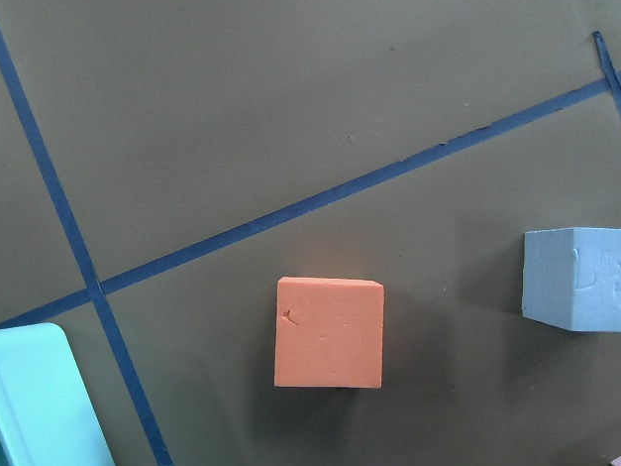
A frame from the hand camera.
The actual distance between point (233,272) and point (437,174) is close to 16.3 centimetres.
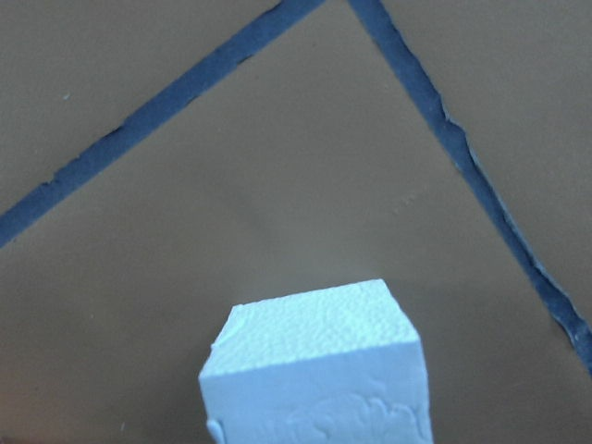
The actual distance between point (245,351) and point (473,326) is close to 9.7 centimetres.
